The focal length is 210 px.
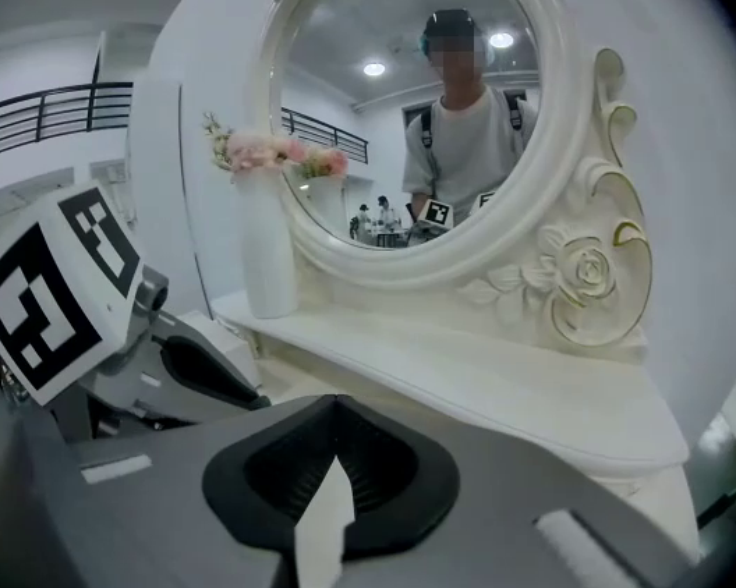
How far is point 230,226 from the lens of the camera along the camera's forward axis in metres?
0.568

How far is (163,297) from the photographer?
10.0 cm

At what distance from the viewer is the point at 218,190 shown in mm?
559

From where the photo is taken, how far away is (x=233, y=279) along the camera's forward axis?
0.654 meters

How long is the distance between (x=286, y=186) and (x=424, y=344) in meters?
0.340

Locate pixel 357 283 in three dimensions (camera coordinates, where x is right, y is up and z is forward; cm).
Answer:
(-1.5, 1.5, 31.2)

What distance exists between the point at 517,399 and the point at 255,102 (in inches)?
24.38

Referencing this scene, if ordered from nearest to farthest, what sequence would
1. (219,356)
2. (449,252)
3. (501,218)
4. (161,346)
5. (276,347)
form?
(161,346) < (219,356) < (501,218) < (449,252) < (276,347)

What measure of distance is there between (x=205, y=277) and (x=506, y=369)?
1138 mm

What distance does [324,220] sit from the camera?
0.374 metres

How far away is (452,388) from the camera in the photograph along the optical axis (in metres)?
0.177

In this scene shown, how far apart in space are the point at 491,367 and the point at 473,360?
20 mm

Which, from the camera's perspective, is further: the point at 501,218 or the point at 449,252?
the point at 449,252

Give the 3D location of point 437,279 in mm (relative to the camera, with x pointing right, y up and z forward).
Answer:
(83, 17, 249)

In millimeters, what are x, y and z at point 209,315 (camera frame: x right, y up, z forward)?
(-854, -125, 951)

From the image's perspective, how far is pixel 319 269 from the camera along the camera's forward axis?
1.168ft

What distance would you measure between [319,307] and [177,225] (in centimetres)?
96.7

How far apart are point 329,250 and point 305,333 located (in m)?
0.134

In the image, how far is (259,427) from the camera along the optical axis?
0.067 meters

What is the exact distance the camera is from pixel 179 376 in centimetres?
9.4

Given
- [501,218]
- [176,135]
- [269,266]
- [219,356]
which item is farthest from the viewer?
[176,135]

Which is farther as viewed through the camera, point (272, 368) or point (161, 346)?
point (272, 368)

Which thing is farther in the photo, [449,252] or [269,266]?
[269,266]
